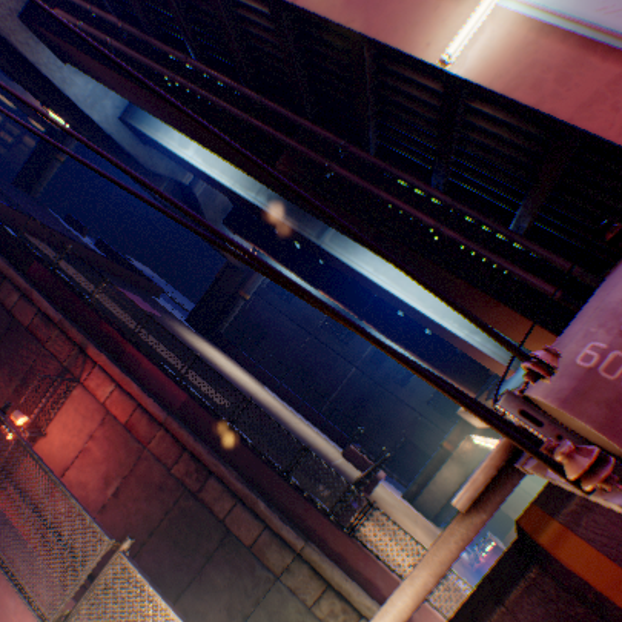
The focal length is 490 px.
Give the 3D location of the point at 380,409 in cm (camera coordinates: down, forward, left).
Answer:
(969, 4828, -637)

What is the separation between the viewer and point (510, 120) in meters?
8.18

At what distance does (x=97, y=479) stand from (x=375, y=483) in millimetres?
15071

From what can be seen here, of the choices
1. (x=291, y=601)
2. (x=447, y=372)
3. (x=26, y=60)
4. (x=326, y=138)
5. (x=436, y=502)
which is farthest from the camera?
(x=436, y=502)

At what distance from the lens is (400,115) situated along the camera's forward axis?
9.78m

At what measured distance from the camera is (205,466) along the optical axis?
1553 centimetres

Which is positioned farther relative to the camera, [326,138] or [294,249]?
[294,249]

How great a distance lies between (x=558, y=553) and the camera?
535 centimetres

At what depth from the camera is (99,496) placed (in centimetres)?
1608

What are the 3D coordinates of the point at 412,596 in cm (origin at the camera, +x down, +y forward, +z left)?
(228, 390, -78)

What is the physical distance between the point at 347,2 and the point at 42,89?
15.1 meters

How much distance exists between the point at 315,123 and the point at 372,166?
1.95 metres

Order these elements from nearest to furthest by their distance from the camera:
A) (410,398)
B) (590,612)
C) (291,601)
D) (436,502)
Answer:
(590,612)
(291,601)
(436,502)
(410,398)

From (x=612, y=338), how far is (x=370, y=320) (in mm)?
24441

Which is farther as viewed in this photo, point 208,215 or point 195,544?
point 208,215

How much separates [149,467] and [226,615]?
17.1 ft

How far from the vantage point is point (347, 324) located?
228 centimetres

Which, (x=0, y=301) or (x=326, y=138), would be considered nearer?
(x=326, y=138)

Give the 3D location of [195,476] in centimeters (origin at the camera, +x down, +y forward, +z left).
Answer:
(550, 1552, 385)

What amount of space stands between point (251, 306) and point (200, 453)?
37.1m

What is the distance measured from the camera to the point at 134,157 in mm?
21870

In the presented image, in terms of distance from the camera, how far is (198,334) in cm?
3935

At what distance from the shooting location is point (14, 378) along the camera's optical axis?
1790cm
